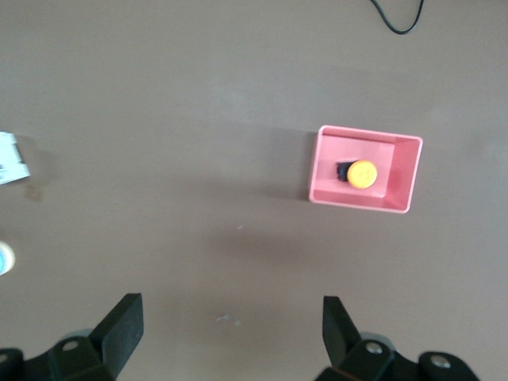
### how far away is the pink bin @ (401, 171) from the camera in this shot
It's about 0.465 m away.

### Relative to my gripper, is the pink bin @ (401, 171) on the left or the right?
The pink bin @ (401, 171)? right.

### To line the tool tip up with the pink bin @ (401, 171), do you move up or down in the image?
The gripper should go up.

